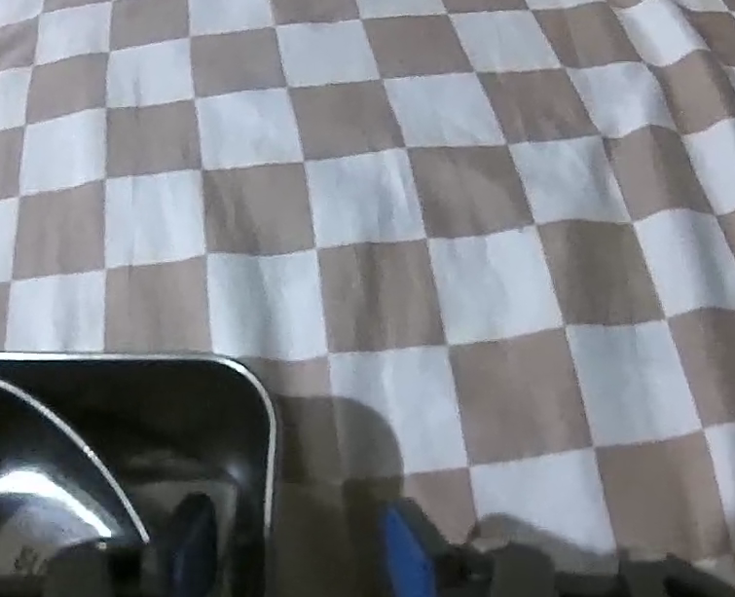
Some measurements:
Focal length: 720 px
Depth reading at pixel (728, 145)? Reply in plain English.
I'd estimate 10.3 in.
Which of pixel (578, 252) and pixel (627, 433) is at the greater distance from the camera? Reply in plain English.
Pixel (578, 252) is farther.
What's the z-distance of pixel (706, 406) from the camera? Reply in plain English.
The depth is 8.4 in.
